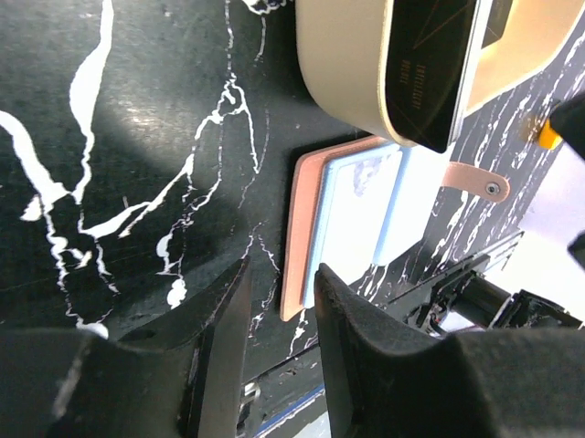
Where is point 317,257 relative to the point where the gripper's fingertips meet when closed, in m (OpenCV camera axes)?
(0.019, 0.001, 0.047)

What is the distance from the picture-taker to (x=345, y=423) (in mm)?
73

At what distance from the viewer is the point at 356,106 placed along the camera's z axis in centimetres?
11.4

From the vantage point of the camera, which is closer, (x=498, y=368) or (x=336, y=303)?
(x=498, y=368)

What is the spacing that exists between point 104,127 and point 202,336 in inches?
2.64

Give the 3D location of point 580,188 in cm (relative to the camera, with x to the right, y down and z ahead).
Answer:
(51.1, -5.7, 61.3)

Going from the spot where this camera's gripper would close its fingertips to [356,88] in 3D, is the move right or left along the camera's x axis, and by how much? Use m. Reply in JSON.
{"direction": "right", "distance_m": 0.023}

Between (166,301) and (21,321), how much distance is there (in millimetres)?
50

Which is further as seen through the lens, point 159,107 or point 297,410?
point 297,410

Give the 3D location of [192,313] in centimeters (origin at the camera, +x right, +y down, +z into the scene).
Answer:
(-2.3, 2.3, 8.8)

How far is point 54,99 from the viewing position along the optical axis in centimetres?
9.0

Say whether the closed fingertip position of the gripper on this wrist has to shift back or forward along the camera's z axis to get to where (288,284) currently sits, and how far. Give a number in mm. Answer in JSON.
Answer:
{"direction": "forward", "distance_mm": 45}

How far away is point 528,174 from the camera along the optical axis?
521mm

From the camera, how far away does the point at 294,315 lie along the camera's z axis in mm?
229

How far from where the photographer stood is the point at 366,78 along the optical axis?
0.102 m

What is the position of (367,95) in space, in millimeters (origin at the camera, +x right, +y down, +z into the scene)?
(24, -38, 106)

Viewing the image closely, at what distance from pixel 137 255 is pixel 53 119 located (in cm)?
5.3

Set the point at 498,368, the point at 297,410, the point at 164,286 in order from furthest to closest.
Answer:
the point at 297,410
the point at 164,286
the point at 498,368

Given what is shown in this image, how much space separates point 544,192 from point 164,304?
2.415ft

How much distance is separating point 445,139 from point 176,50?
0.291ft

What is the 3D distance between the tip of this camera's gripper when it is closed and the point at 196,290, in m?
0.040

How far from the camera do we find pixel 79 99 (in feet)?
0.306

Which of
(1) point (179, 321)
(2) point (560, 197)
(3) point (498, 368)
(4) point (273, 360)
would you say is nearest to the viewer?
(3) point (498, 368)

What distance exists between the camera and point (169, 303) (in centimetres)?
15.0

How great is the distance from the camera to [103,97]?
9.7cm

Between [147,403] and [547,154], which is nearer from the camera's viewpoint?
[147,403]

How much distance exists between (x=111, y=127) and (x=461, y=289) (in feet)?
1.658
